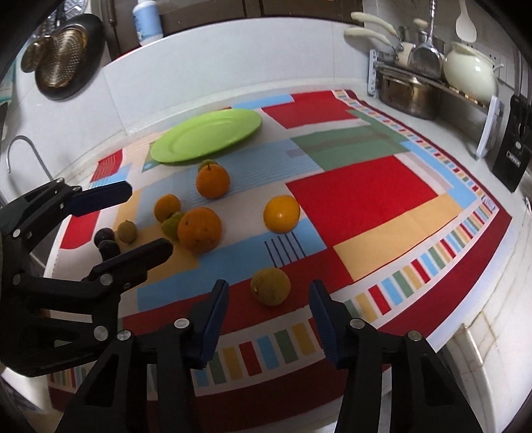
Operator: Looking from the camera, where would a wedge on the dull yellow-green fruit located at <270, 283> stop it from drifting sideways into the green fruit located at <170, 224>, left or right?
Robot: left
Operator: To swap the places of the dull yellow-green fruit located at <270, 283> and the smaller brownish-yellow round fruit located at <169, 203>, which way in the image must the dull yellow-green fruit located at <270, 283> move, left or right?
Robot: left
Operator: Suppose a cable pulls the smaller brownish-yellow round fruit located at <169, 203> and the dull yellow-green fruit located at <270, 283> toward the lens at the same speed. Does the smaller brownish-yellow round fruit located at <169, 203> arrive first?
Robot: no
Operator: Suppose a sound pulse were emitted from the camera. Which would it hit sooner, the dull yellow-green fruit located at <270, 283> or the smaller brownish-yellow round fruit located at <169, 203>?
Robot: the dull yellow-green fruit
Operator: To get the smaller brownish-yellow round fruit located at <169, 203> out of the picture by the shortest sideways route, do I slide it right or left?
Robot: left
